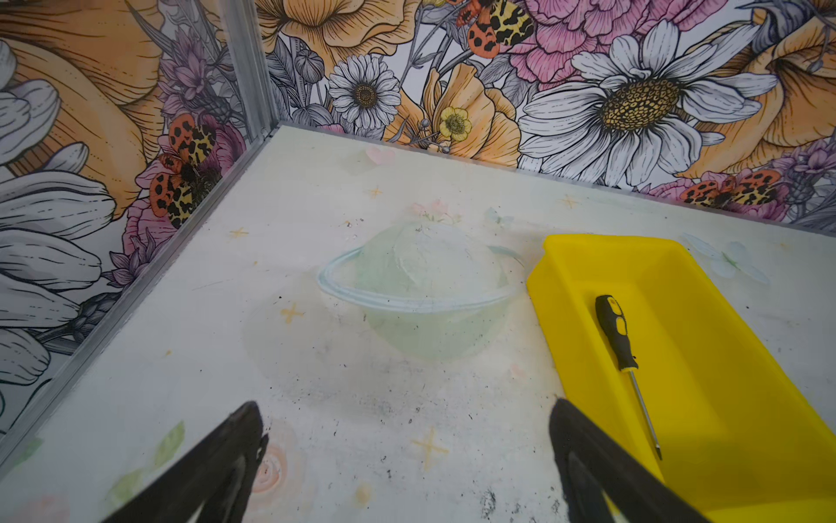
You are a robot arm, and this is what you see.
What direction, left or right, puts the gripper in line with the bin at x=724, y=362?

right

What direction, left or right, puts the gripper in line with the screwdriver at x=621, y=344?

right

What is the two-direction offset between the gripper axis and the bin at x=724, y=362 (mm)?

right 326 mm, down 141 mm

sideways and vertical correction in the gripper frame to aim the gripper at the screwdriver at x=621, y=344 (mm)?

right 237 mm, down 141 mm

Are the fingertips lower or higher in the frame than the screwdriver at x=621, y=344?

lower

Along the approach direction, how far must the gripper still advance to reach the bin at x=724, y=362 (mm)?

156 mm

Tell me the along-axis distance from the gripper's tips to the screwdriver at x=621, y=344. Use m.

0.181 m

